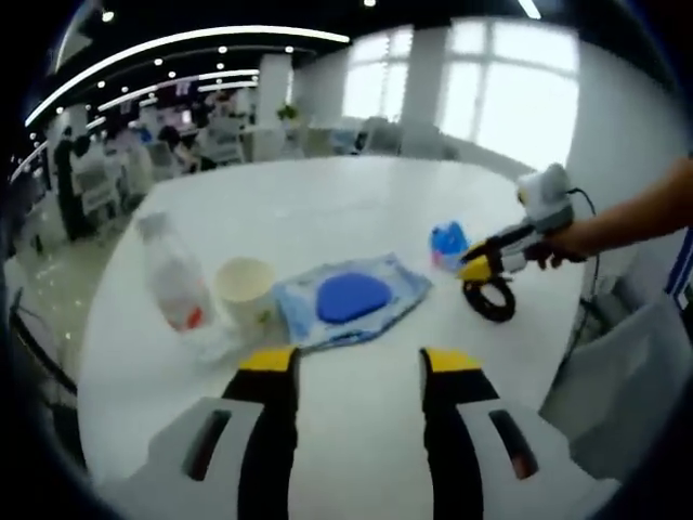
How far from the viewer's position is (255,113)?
4.43 m

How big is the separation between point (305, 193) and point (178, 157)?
1920 mm

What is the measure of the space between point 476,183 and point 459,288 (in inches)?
39.72

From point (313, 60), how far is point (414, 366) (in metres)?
6.33

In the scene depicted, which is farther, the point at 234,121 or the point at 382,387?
the point at 234,121

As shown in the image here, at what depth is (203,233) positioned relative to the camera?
0.42m

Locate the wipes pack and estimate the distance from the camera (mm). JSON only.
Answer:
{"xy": [349, 299], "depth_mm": 304}

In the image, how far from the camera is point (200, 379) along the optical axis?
183 mm

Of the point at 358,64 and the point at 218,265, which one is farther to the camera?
the point at 358,64

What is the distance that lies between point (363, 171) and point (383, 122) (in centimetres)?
191.5

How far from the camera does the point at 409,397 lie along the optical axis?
207 mm

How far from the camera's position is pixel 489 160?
2.10m

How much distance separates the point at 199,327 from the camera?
17.5cm

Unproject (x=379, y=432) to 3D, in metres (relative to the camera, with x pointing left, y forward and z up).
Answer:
(-0.022, 0.172, -0.170)

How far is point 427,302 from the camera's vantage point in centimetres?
33.0

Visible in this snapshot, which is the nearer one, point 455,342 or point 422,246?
point 455,342

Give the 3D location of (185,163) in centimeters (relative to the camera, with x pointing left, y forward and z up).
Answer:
(166.1, 166.0, 89.2)

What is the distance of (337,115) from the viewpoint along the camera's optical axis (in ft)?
13.42
